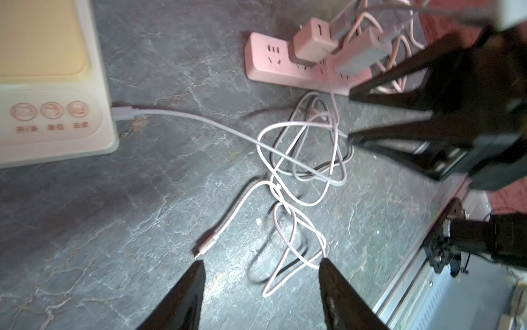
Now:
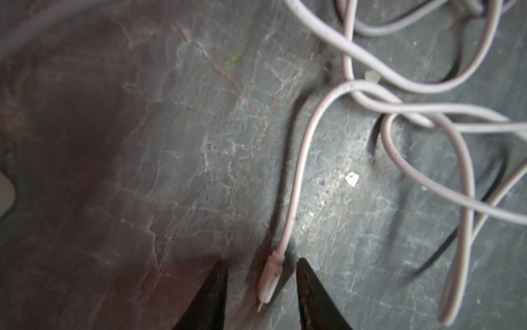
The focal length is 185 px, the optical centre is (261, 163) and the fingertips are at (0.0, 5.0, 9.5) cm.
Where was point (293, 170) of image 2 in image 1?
[237, 203]
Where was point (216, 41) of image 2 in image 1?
[233, 144]
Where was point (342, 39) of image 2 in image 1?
[273, 169]
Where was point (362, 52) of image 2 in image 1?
[278, 176]
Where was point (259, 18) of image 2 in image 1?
[250, 146]
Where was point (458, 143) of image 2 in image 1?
[294, 226]
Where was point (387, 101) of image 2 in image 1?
[280, 197]
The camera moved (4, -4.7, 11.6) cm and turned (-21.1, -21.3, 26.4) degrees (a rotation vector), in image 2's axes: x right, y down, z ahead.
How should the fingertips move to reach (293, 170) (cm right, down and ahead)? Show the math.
Same point in image 1: (237, 203)
Lens distortion: small, but non-square pixels can throw off triangulation
Depth by eye ≈ 9.6 cm
Right of the camera = (x - centre x) · depth / focal length = (293 - 261) · 9.6 / 185 = 1.7 cm
Down from the camera = (y - centre y) · depth / focal length = (170 - 163) · 9.6 / 185 = 0.4 cm
Offset = (right, down, depth) - fingertips = (1.7, 0.4, 9.6) - (0.0, 5.0, 9.5) = (1.7, -4.6, 0.1) cm
Between the fingers? no
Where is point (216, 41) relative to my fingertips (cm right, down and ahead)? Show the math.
Same point in image 1: (233, 144)
Lens distortion: small
With the camera's turn undone = (233, 144) rotated by (21.1, 21.3, -26.4) degrees = (278, 71)
Shift in x = 278 - 216 = 62 px
Pixels from centre = 278 - 261 = 17 px
Depth = (focal length · move right - pixels from centre · move ahead) / shift = (185 · 4 - 17 · 11.6) / 62 = (740 - 197.2) / 62 = 542.8 / 62 = 8.8 cm
Right of the camera ≈ -2.1 cm
Down from the camera ≈ -5.4 cm
Offset = (right, down, depth) - fingertips = (-2.1, -5.4, 8.8) - (0.0, 5.0, 9.5) = (-2.1, -10.4, -0.7) cm
Between the fingers? no
